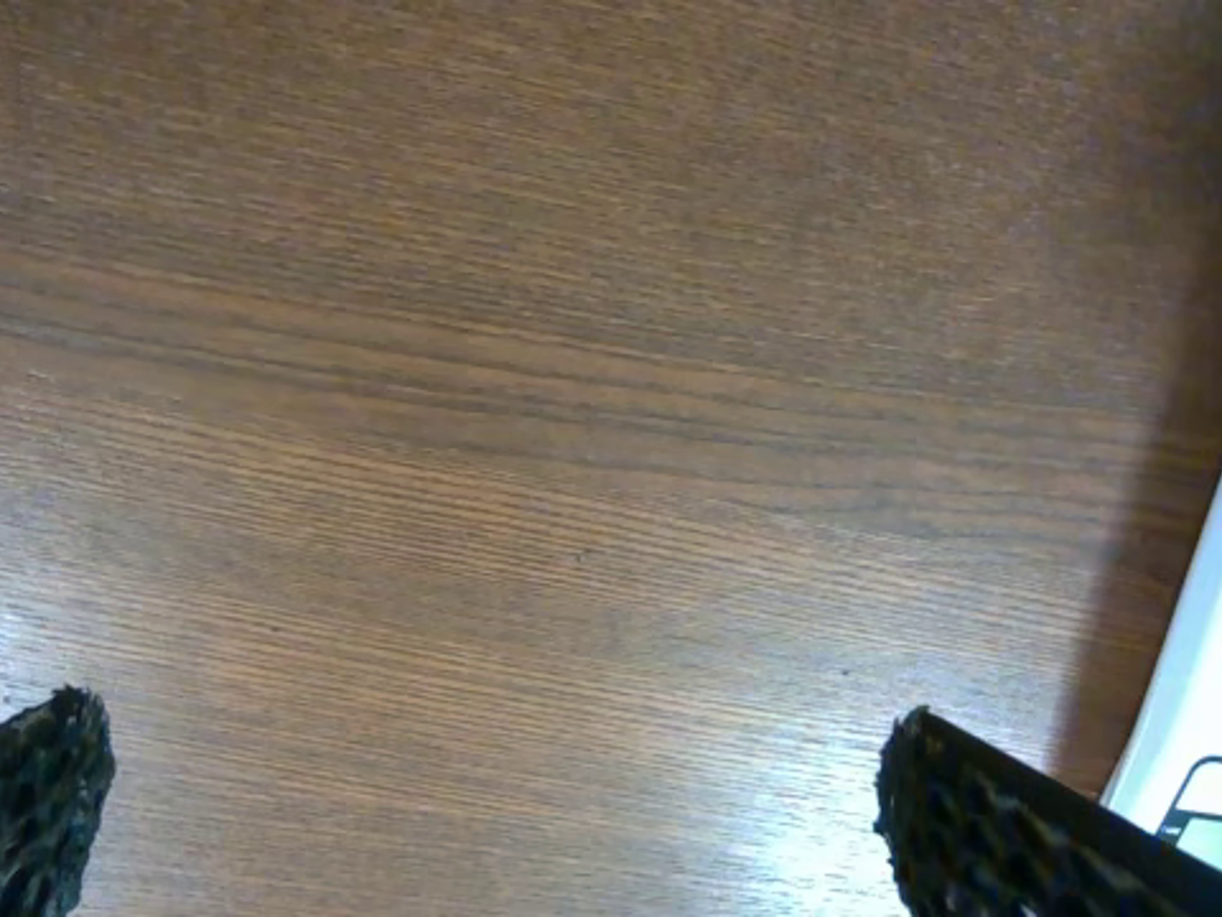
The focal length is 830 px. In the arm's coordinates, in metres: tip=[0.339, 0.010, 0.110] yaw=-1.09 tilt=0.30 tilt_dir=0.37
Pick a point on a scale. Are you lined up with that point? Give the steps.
Scale: at (1218, 775)
Where the gripper would land: (493, 520)
Offset right in the image ≈ 0.188 m
Offset up in the image ≈ -0.063 m
Image right, in the arm's axes = (cos(yaw), sin(yaw)) = (cos(-1.09), sin(-1.09)) = (0.462, -0.887)
Image up, in the arm's axes = (-sin(yaw), cos(yaw)) = (0.887, 0.462)
Move = offset right * image right + offset up * image up = 0.188 * (0.462, -0.887) + (-0.063) * (0.887, 0.462) = (0.031, -0.196) m
New position = tip + move = (0.339, 0.010) + (0.031, -0.196) = (0.370, -0.186) m
Distance to move = sqrt(0.031^2 + (-0.196)^2) = 0.198 m
Lined up (within 0.02 m)? 0.198 >= 0.02, so no
